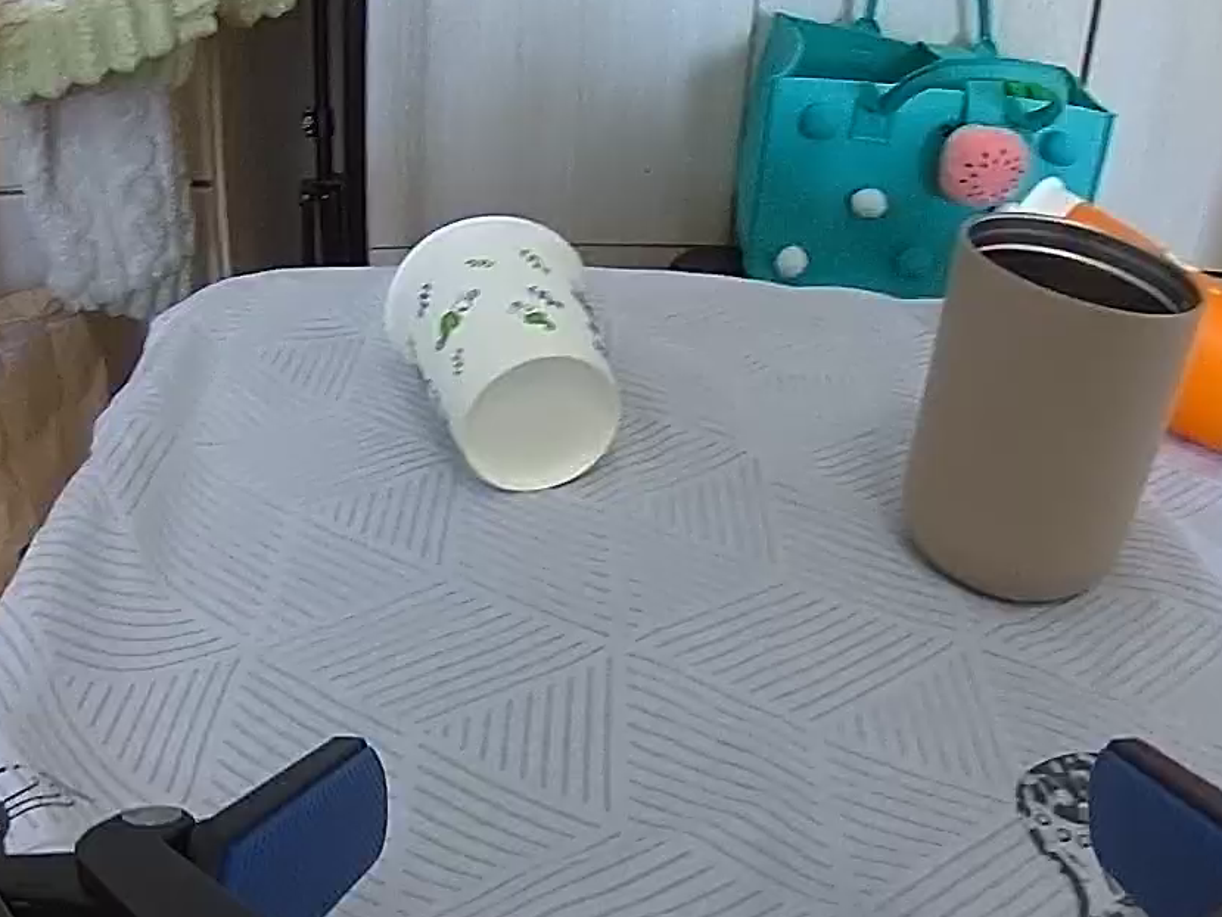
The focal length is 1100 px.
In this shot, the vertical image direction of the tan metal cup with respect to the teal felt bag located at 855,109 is down.
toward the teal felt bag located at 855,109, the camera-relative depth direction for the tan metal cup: farther
